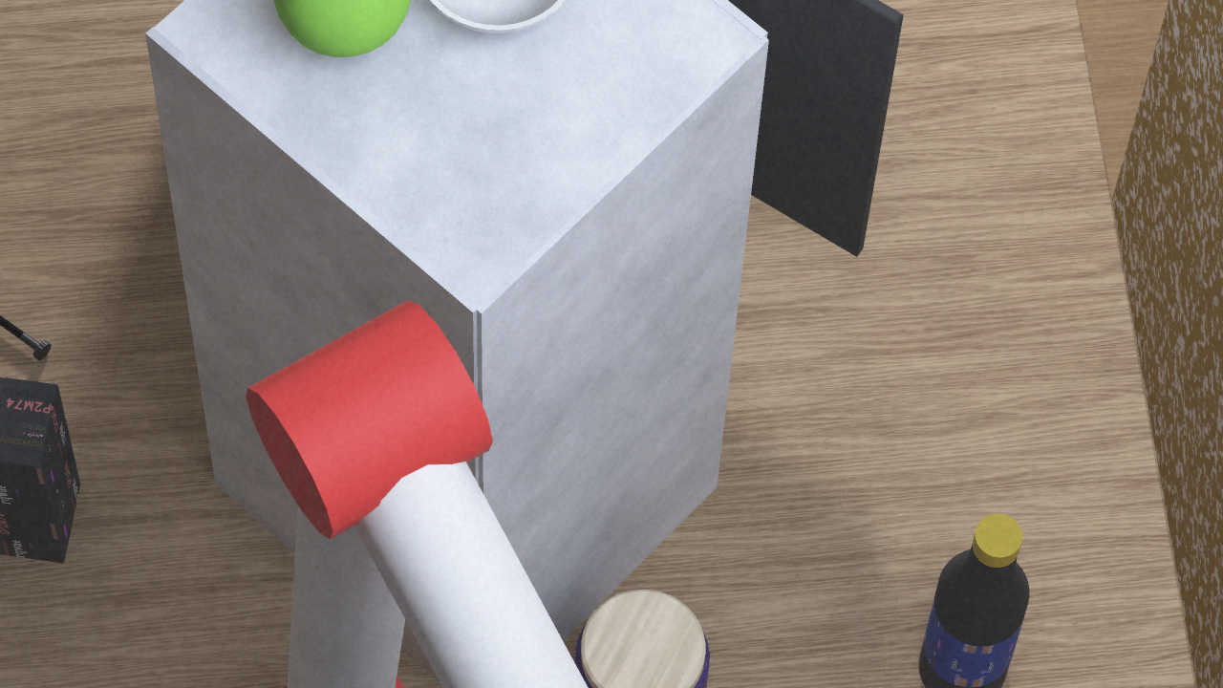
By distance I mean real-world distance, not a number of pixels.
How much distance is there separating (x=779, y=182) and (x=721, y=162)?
1.495ft

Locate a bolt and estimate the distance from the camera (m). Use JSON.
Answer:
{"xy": [27, 339], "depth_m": 2.942}

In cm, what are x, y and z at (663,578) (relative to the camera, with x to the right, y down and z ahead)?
(3.6, 16.1, 288.7)

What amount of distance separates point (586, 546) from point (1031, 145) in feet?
1.669

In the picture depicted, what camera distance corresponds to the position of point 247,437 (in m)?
2.767

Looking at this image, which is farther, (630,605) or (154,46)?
(630,605)

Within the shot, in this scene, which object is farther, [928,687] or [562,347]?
[928,687]

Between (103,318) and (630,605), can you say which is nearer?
(630,605)

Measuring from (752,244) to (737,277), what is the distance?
388mm

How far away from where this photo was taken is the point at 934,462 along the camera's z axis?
2.929 m

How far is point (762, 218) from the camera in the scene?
9.865ft

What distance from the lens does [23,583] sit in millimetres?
2875

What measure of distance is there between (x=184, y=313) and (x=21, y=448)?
0.258 metres

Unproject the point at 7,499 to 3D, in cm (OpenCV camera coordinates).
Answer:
(-40.0, 10.3, 279.0)

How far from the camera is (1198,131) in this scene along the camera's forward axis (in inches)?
132.53

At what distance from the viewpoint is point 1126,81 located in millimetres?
4114

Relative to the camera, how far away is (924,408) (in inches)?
115.99

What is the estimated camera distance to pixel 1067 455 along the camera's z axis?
293.4 cm
